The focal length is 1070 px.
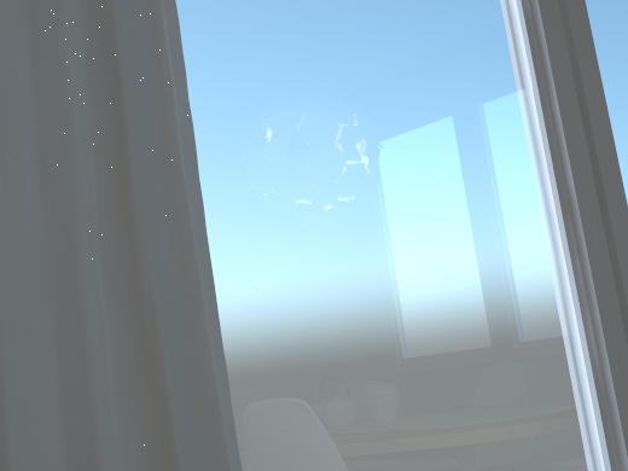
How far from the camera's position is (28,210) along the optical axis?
113 centimetres

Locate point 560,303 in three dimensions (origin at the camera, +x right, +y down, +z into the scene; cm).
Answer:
(44, 12, 197)

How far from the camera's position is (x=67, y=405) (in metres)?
1.12

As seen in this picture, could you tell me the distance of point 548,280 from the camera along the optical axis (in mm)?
1958

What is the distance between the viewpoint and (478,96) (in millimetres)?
1937

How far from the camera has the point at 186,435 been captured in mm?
1236

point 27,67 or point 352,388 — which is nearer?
point 27,67

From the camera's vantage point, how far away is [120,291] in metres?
1.19

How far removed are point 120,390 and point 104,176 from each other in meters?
0.24

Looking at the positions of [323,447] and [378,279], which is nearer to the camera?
[323,447]

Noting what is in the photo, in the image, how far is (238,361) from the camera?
1.51 meters

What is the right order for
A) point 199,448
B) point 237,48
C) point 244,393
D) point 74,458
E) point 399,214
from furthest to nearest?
point 399,214 → point 237,48 → point 244,393 → point 199,448 → point 74,458

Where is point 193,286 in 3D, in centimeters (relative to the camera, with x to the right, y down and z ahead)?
(-14, 6, 126)

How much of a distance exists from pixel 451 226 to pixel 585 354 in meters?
0.37

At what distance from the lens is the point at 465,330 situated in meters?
1.80

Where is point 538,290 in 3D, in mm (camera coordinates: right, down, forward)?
(397, 95, 1933)

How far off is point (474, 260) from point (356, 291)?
0.28 meters

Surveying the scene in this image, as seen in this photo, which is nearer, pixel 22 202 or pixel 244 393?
pixel 22 202

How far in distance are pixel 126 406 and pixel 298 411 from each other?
1.43ft

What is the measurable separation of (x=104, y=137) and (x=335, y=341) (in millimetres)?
559

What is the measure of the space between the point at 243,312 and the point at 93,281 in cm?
39

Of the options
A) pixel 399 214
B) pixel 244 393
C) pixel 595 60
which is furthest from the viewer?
pixel 595 60

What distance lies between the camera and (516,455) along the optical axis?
182 cm
